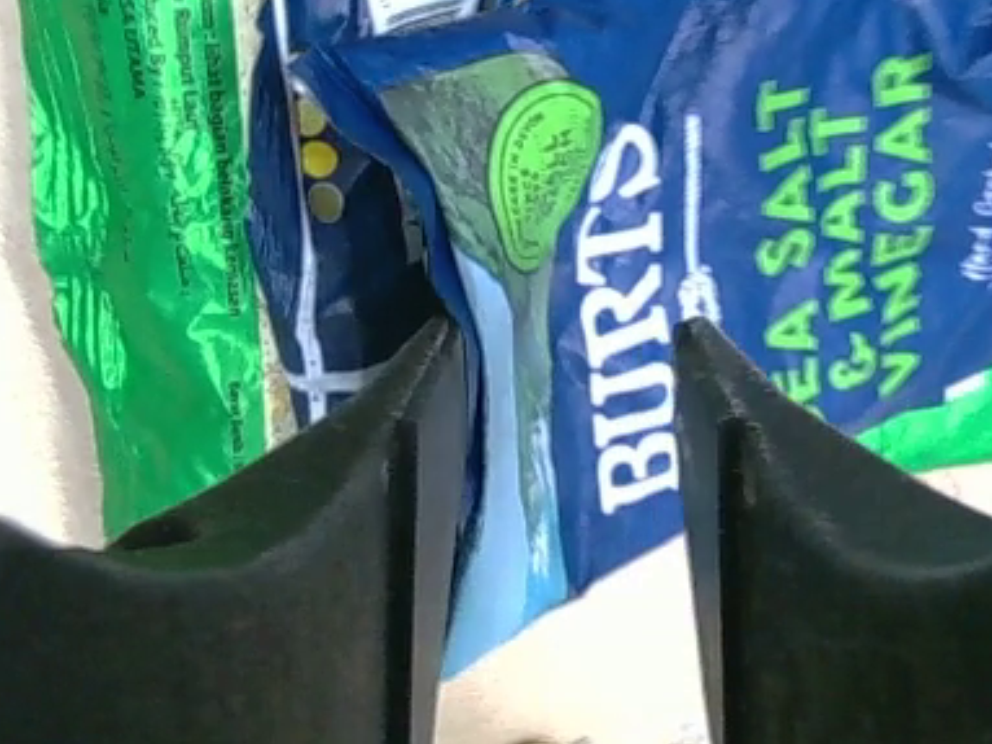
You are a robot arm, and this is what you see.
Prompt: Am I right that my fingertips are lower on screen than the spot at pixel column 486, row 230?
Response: yes

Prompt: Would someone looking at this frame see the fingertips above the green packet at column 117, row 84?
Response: no

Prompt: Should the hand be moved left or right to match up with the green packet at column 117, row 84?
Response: left

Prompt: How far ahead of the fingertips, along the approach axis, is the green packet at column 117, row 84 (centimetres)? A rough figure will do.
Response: 3

